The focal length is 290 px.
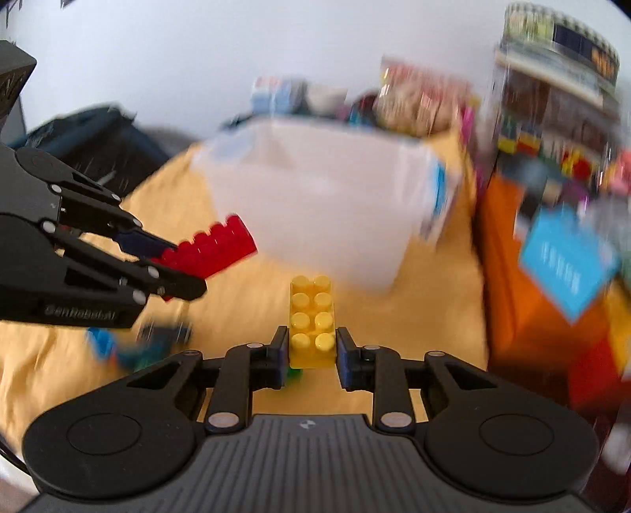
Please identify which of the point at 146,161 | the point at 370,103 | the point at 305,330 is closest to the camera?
the point at 305,330

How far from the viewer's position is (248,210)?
32.1 centimetres

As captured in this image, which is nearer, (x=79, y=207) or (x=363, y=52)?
(x=79, y=207)

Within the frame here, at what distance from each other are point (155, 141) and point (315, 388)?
2.685 feet

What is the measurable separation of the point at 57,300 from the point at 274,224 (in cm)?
24.5

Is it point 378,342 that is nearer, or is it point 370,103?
point 378,342

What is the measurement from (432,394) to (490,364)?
286mm

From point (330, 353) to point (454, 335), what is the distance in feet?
0.70

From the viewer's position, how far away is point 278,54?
669 mm

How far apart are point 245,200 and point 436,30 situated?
680mm

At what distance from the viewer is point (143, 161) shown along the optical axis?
795 mm

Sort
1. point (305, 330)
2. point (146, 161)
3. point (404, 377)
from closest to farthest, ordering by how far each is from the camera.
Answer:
1. point (404, 377)
2. point (305, 330)
3. point (146, 161)

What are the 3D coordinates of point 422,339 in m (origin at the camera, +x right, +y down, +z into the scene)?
(0.114, 0.069, 0.280)

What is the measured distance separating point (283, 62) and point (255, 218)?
25.26 inches

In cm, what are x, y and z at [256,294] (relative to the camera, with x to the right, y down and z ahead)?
(-5.9, 2.5, 32.3)

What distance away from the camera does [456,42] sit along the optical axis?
51.0cm

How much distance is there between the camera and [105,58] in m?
0.68

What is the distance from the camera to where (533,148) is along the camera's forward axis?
0.40 m

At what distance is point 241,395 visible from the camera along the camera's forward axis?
0.07m

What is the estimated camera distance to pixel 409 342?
0.917 ft

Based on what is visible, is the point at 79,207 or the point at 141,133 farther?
the point at 141,133

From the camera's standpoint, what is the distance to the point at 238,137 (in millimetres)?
349

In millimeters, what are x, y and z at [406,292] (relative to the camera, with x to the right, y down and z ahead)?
(110, 24, 330)
